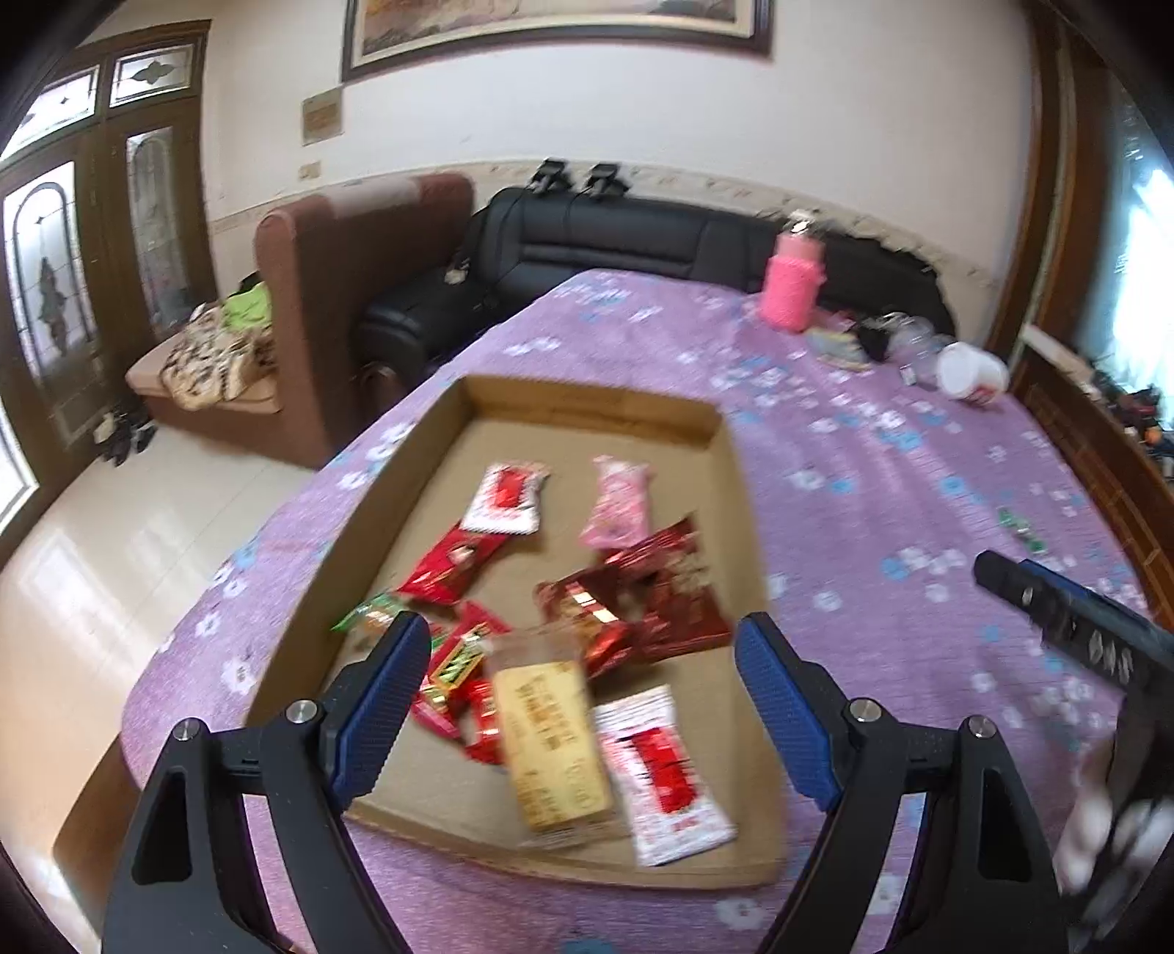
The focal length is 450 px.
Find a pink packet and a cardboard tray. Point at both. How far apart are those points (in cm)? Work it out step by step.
Pink packet: pixel (617, 503), depth ~ 25.4 cm
Cardboard tray: pixel (588, 401), depth ~ 33.8 cm
Gap across the image ~ 7.8 cm
Depth gap = 33.8 - 25.4 = 8.4 cm
Straight-line distance = sqrt(gap across the image**2 + depth gap**2) = sqrt(7.8**2 + 8.4**2) = 11.5 cm
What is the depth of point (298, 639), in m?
0.164
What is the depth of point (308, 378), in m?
1.144
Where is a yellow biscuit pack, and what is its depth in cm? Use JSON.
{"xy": [551, 742], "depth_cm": 15.1}
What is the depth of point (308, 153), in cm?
152.3
